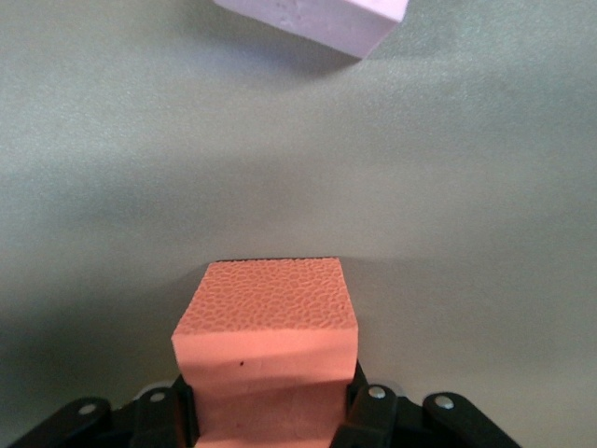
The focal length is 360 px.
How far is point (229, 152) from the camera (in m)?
0.16
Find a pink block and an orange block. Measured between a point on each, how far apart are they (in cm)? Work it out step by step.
Pink block: pixel (351, 27), depth ≈ 11.0 cm
Orange block: pixel (266, 335), depth ≈ 11.3 cm
Difference in the image plane ≈ 9.9 cm
Depth difference = 11.3 − 11.0 = 0.3 cm
Distance = √(difference in the image plane² + depth difference²) = √(9.9² + 0.3²) = 9.9 cm
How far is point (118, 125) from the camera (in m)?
0.15
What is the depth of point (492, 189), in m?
0.16
